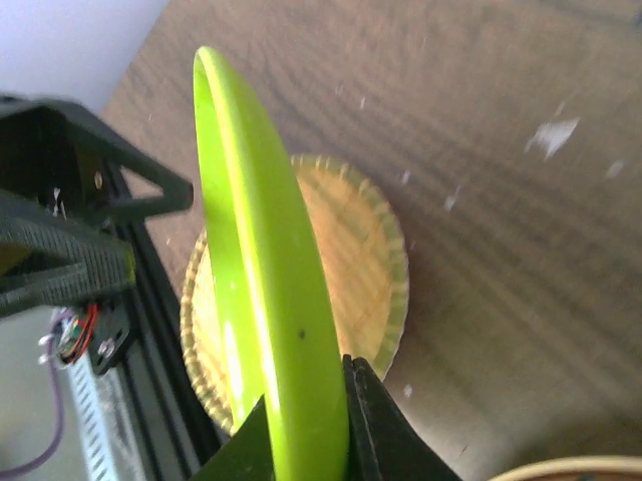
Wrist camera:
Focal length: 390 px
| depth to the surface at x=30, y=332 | 48.9 cm. |
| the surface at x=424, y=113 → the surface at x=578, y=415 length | 17.3 cm. |
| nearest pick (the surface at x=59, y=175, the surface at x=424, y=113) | The surface at x=59, y=175. |
